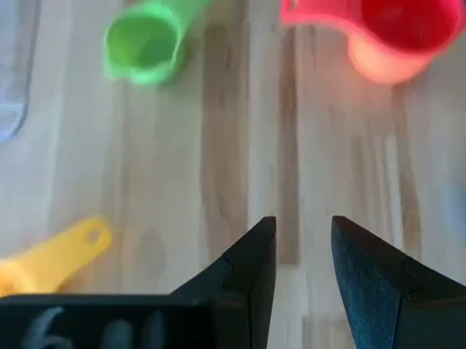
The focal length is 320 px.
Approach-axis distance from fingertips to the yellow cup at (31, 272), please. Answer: 9.3 centimetres
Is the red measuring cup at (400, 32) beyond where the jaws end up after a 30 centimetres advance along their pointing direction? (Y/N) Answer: N
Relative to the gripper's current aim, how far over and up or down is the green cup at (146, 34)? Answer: 13.2 centimetres to the left / 8.1 centimetres up
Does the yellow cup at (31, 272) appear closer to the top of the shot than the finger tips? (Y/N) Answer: N
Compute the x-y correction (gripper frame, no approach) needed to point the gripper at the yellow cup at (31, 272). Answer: 19.1 centimetres to the left / 8.8 centimetres down
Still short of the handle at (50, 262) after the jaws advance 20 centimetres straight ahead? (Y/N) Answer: N
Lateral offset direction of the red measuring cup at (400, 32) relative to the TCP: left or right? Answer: right
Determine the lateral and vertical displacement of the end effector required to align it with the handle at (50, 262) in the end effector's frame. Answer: 18.0 centimetres to the left / 8.3 centimetres down
